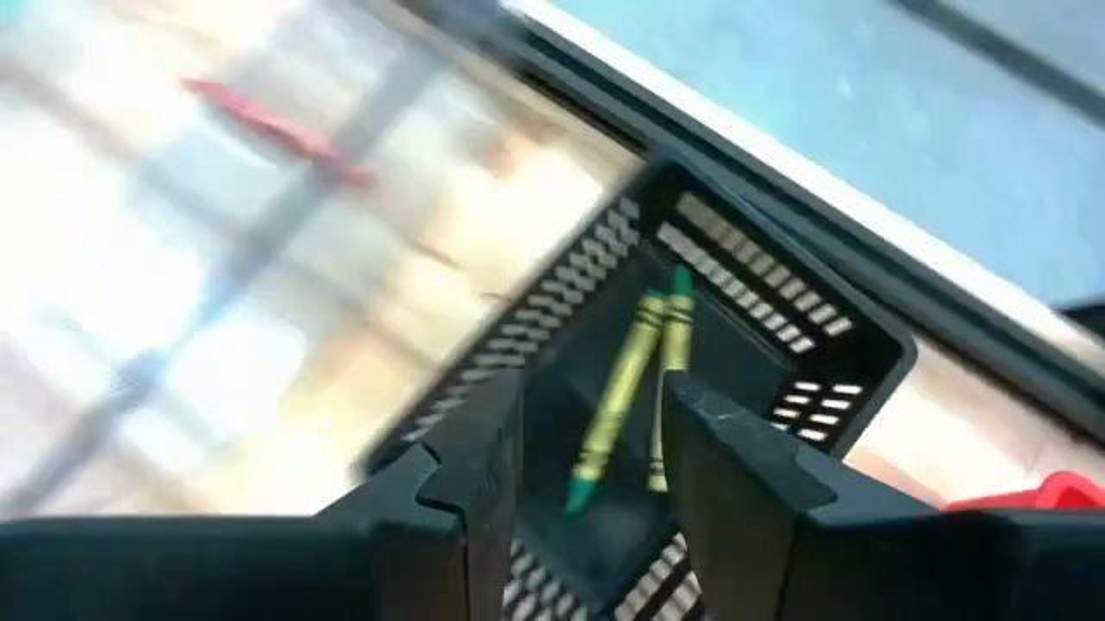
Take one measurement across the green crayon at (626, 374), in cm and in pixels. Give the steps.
Actual size ≈ 9.5 cm
Endpoints: (572, 513), (659, 294)
Apparent size = √((659 - 572)² + (513 - 294)²) = 236 px
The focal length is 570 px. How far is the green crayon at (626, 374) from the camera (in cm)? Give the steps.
Depth = focal length · actual size / apparent size = 570 · 9.5 / 236 = 22.9 cm
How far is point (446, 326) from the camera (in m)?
0.242
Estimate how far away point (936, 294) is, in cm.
22.9
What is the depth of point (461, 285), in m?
0.246
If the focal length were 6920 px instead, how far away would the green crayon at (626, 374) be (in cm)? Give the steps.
Depth = focal length · actual size / apparent size = 6920 · 9.5 / 236 = 278.6 cm
